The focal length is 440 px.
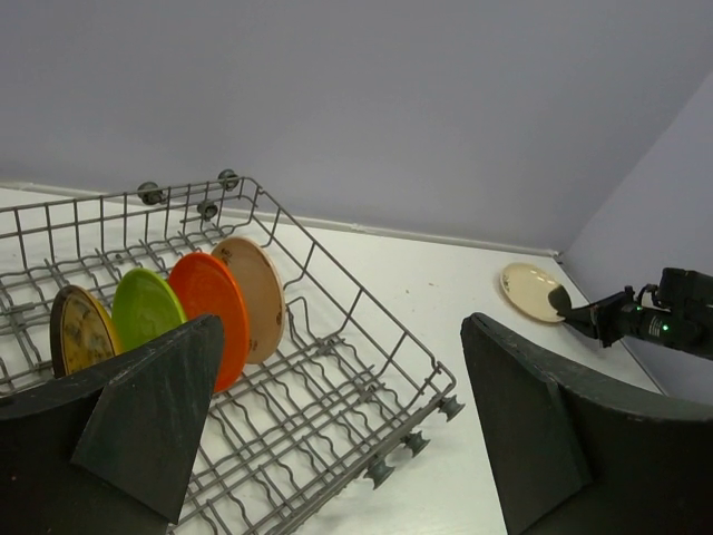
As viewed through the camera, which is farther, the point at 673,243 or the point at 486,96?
the point at 673,243

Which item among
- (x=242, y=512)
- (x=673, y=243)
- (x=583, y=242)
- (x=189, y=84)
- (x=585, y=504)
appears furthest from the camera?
(x=583, y=242)

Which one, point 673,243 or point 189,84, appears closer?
point 189,84

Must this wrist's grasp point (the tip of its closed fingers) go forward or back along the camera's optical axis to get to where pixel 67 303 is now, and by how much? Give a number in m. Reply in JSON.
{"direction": "forward", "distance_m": 0.251}

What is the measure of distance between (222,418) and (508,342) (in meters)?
0.430

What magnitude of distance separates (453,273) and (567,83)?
38.1 cm

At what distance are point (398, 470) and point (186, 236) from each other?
441 millimetres

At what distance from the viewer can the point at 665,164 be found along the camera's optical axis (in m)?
0.851

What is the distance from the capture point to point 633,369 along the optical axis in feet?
2.611

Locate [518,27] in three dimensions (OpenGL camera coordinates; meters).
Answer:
(0.239, 0.371, -0.649)

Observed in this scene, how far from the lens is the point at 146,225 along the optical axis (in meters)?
0.604

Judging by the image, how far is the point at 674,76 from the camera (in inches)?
30.48

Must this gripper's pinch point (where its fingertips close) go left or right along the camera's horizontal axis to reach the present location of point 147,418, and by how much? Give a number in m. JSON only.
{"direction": "left", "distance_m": 0.042}

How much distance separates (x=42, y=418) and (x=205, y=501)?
40.0cm

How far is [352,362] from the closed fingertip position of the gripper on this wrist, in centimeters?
45.2

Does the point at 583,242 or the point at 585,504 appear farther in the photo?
the point at 583,242

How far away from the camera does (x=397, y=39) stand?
62.3 centimetres

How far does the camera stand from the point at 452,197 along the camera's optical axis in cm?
86.0

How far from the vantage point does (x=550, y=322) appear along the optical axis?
81.0cm

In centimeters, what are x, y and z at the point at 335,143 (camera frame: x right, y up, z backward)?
(-3.9, 21.5, -71.9)

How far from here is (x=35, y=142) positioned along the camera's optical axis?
1.994ft

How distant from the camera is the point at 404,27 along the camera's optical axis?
613 mm

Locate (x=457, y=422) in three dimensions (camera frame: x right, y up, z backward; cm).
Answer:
(12.9, -19.7, -57.4)

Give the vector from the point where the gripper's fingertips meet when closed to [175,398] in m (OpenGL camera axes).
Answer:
(-0.042, -0.016, 0.038)

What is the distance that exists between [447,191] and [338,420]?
507 mm

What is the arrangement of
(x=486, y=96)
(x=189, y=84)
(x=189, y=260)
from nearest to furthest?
(x=189, y=260)
(x=189, y=84)
(x=486, y=96)

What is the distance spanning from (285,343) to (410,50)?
45.9 cm
